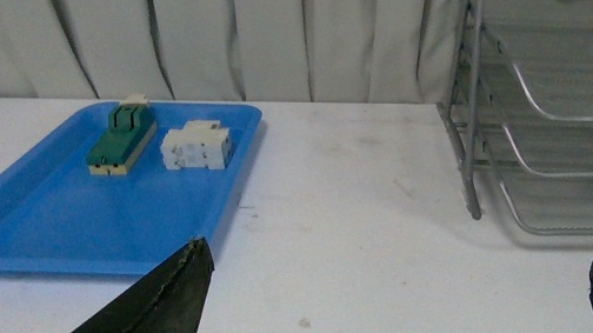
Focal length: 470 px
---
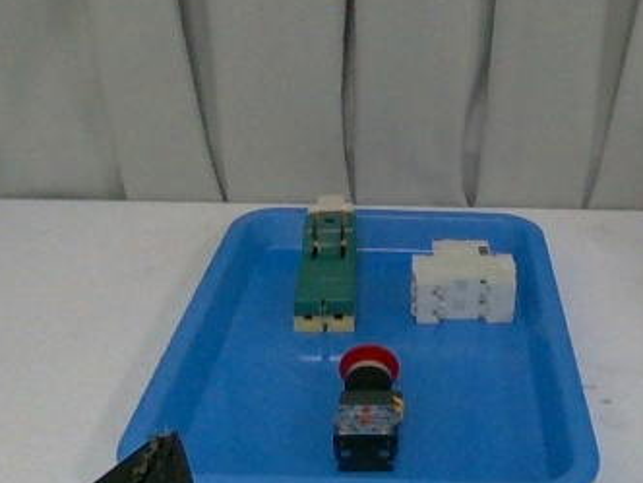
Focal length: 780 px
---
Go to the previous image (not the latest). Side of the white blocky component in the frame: left.
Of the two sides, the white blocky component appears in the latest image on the right.
